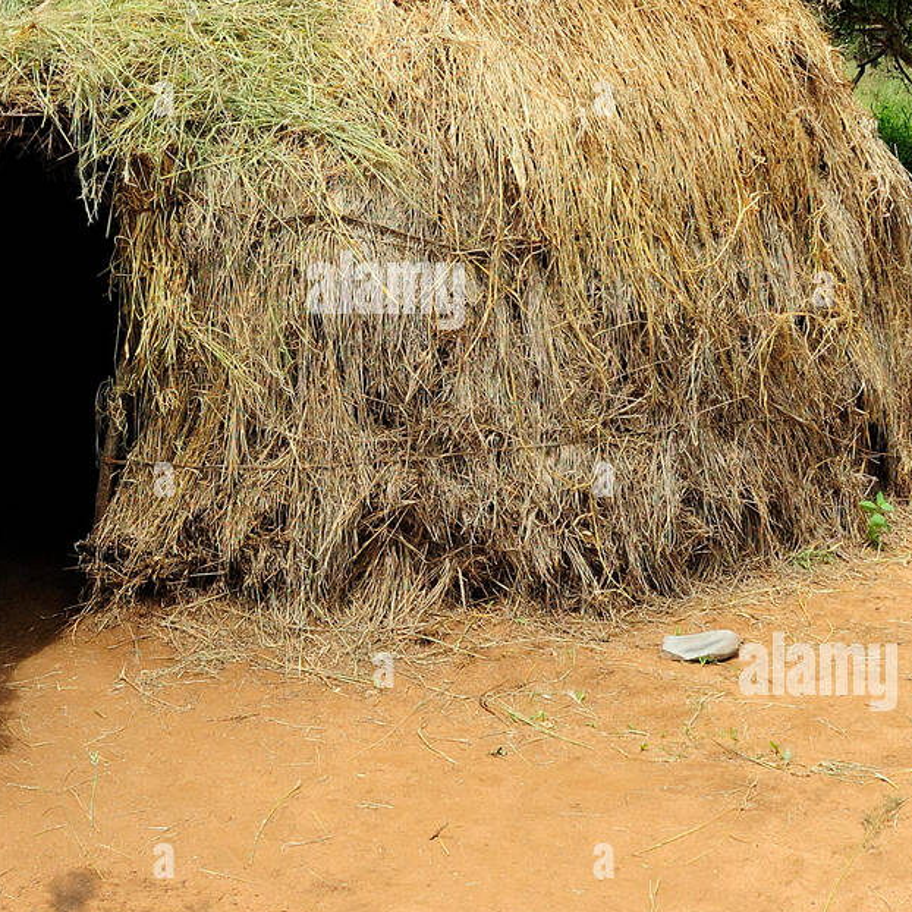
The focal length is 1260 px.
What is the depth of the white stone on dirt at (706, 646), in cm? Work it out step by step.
Edge pixels: (661, 651), (741, 643)
Actual size: about 32.2 cm
Apparent size = sqrt((741 - 661)^2 + (651 - 643)^2) = 80 px
Depth = focal length * actual size / apparent size = 1260 * 32.2 / 80 = 507.1 cm
